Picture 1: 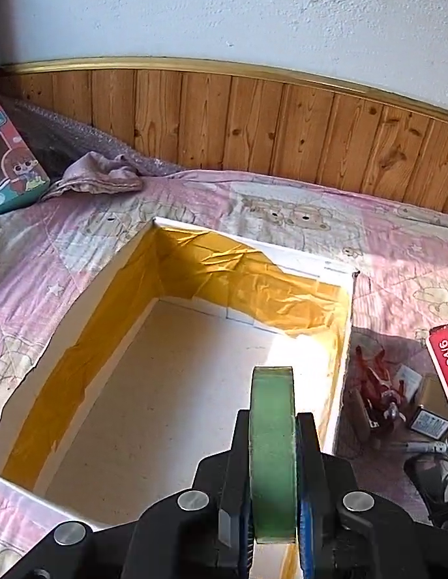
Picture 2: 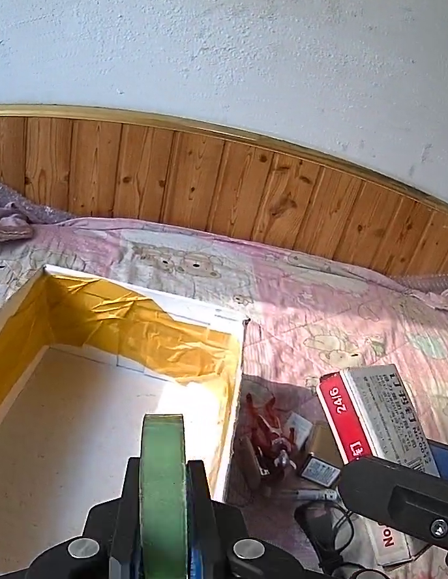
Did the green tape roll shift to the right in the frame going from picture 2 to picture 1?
Yes
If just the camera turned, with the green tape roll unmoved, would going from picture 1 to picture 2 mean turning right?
Yes
